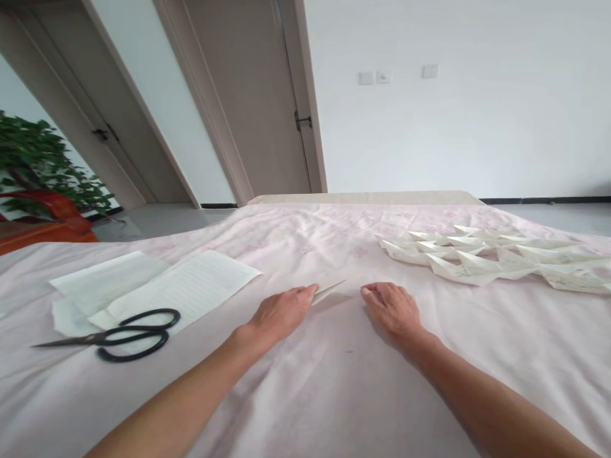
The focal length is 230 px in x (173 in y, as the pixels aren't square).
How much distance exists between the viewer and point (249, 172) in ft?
7.638

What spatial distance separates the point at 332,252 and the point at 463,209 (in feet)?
1.862

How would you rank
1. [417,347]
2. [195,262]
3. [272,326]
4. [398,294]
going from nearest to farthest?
[417,347] < [272,326] < [398,294] < [195,262]

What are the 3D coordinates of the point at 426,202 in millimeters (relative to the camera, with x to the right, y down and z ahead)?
(485, -144, 865)

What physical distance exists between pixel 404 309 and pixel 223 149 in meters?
2.140

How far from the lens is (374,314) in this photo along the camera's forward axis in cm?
36.0

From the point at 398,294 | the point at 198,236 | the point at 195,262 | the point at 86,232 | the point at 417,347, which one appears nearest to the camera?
the point at 417,347

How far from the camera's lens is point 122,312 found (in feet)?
1.704

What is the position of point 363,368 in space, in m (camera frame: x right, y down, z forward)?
(0.082, 0.259, 0.315)

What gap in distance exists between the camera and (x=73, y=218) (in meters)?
1.830

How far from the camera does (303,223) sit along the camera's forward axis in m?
0.821

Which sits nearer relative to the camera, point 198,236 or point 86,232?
point 198,236

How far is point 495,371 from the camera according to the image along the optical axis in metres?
0.276

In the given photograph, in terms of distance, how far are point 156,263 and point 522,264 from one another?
0.879 meters

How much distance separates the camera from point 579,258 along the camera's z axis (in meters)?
0.417

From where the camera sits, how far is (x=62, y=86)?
6.851ft

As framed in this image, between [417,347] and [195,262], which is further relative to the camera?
[195,262]

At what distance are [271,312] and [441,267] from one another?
13.78 inches

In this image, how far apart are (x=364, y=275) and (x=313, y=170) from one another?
6.151 feet

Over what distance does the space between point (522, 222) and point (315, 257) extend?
0.703 meters

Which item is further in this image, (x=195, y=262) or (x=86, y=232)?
(x=86, y=232)

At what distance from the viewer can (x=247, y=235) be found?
781 millimetres

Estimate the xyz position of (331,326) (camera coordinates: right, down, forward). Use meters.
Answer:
(0.046, 0.222, 0.398)
